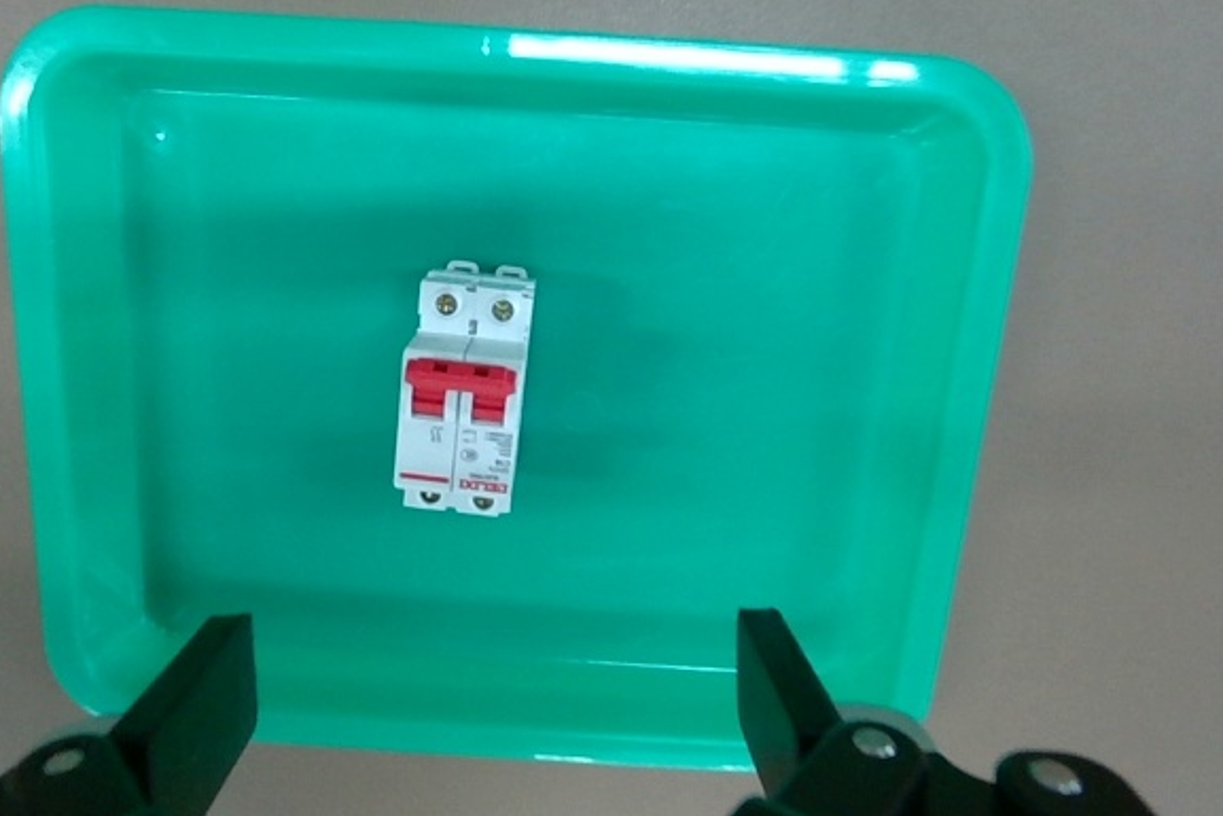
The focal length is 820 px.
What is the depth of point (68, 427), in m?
0.288
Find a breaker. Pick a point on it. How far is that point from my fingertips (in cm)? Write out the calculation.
Where the fingertips would meet: pixel (495, 626), depth: about 16.4 cm
Breaker: pixel (465, 395), depth: about 23.8 cm
Ahead = object depth - fingertip depth = 23.8 - 16.4 = 7.4 cm
Right of the fingertips: about -1.4 cm
Down from the fingertips: about -4.0 cm
Distance = sqrt(ahead^2 + right^2 + down^2) = sqrt(7.4^2 + (-1.4)^2 + (-4.0)^2) = 8.5 cm
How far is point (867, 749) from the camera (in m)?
0.102
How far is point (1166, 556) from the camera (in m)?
0.316
